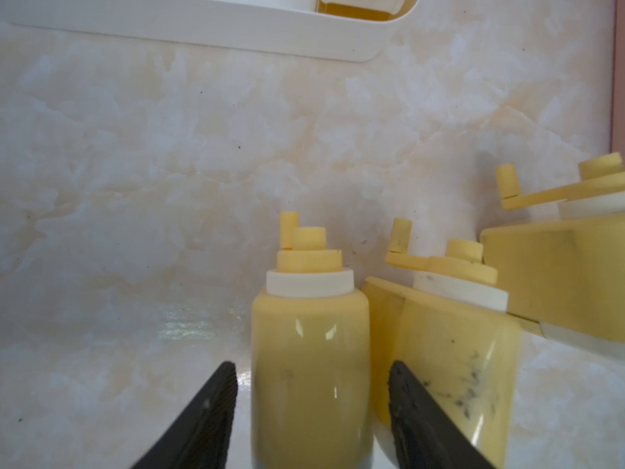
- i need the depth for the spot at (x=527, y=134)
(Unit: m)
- approx. 0.187 metres
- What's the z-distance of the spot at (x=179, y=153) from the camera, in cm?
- approx. 16.5 centimetres
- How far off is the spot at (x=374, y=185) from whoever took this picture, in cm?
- approx. 17.5 centimetres
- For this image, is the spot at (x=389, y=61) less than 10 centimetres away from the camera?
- no
